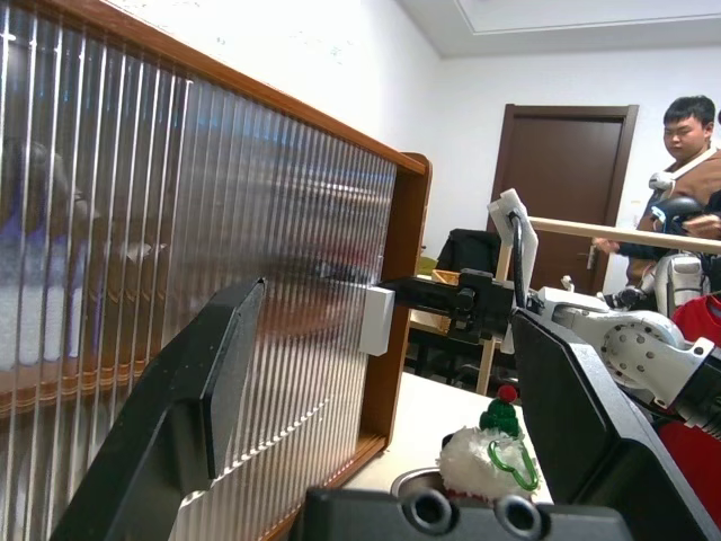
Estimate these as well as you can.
Prompt: What depth does the camera see the spot at pixel (497, 319) at? Answer in centimetres. Answer in JSON.
Response: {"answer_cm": 37}

Prompt: How long would a straight line from the spot at pixel (107, 459) to the spot at pixel (402, 462) be? Answer in centimetres. Answer in JSON.
Response: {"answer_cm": 48}

Prompt: Determine whether the spot at pixel (402, 462) is positioned at a distance of less than 100 centimetres from the camera. Answer in JSON.
Response: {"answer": true}

